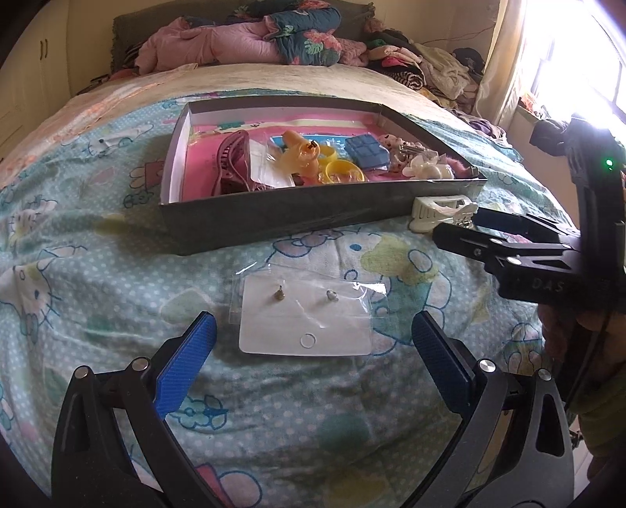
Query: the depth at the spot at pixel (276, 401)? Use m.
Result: 0.09
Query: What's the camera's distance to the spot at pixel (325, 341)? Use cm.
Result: 11
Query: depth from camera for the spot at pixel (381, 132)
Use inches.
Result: 13
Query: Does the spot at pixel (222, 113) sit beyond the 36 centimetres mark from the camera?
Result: Nope
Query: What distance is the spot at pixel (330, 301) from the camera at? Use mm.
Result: 119
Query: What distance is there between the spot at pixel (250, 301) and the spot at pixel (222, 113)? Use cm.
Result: 27
